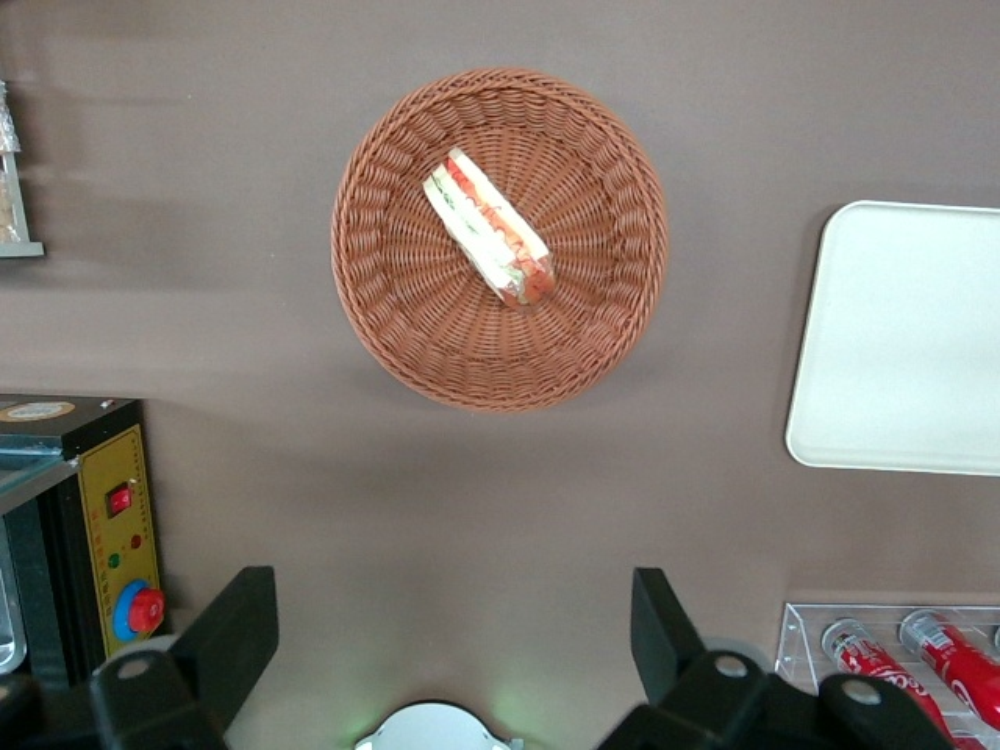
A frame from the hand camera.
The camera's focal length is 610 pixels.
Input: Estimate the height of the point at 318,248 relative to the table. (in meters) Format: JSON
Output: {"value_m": 0.000}
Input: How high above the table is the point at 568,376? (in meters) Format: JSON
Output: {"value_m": 0.044}
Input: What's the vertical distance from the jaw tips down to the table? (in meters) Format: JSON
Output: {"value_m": 0.451}
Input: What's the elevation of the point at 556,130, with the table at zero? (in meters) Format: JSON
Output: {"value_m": 0.022}
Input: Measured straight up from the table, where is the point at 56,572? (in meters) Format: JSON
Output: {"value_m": 0.130}
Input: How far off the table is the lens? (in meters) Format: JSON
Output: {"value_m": 0.596}
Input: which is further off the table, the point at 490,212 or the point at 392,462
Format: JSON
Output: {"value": "point at 490,212"}
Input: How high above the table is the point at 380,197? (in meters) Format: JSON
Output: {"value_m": 0.023}
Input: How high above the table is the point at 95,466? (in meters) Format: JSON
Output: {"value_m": 0.083}
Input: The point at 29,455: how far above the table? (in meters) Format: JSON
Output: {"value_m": 0.122}
